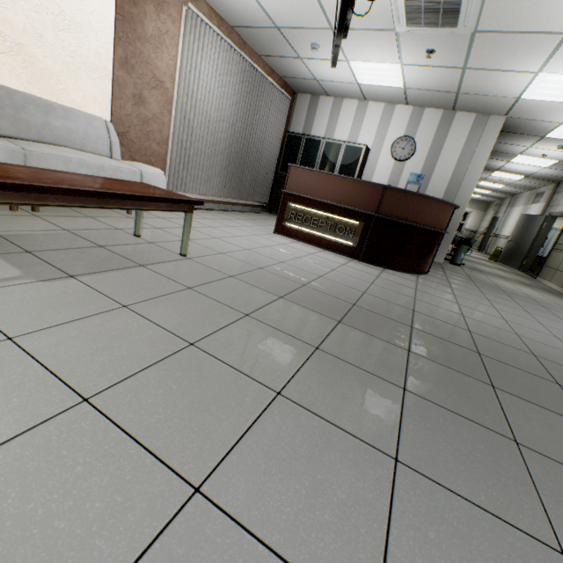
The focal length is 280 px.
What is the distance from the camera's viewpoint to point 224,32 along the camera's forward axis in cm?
509

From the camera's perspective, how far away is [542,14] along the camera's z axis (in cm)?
316

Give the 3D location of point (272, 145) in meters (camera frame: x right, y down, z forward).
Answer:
(-0.24, -3.58, 7.42)

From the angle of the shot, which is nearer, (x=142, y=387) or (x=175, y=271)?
(x=142, y=387)

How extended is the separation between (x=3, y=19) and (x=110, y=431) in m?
4.24

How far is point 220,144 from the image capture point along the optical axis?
5.82m

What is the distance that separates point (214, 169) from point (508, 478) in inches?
242

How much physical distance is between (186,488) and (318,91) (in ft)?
27.9

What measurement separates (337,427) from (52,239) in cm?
253

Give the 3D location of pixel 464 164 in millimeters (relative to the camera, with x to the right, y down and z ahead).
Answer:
(4184, -2659, 6422)

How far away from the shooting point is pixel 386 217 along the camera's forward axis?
417 cm

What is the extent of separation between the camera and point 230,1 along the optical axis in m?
4.38

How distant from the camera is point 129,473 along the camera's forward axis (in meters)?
0.78

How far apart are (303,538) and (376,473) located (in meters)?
0.35

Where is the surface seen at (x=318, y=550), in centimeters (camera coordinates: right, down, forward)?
(9, 68, 71)

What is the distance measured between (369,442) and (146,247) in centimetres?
243

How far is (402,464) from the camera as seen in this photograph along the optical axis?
102cm

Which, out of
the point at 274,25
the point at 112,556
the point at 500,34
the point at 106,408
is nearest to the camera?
the point at 112,556

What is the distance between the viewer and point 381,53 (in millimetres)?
4750

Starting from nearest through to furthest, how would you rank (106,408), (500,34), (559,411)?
(106,408) < (559,411) < (500,34)

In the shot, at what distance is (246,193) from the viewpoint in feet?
23.7

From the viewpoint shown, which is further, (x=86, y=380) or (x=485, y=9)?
(x=485, y=9)

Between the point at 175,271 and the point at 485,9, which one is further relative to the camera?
the point at 485,9
